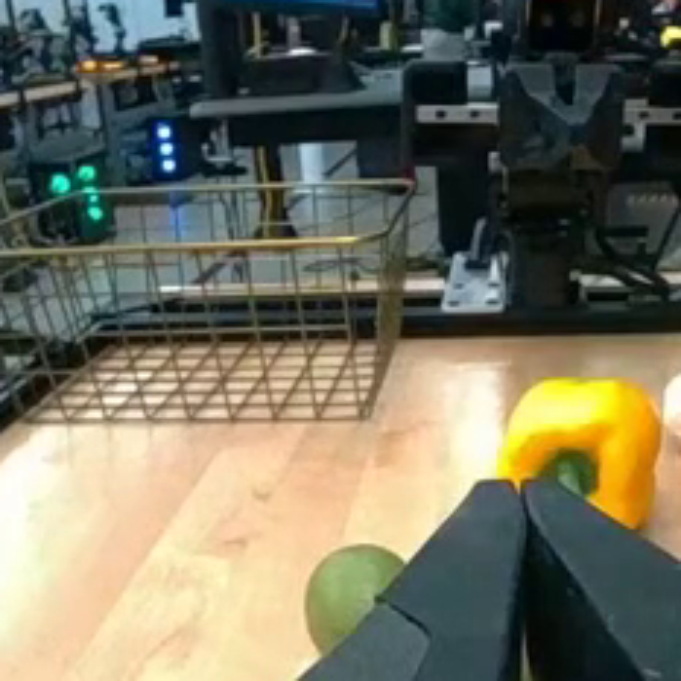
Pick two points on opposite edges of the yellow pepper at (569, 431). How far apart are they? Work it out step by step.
Physical size ≈ 6.7 cm
Endpoints: (516, 411), (652, 464)
Apparent size = √((652 - 516)² + (464 - 411)²) = 146 px
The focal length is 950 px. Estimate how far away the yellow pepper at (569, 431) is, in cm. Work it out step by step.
Depth = focal length × physical size / apparent size = 950 × 6.7 / 146 = 43.6 cm
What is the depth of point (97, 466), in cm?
56.9
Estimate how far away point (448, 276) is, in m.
0.888
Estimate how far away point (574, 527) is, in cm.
9.1
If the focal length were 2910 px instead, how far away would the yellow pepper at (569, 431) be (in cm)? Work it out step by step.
Depth = focal length × physical size / apparent size = 2910 × 6.7 / 146 = 133.5 cm
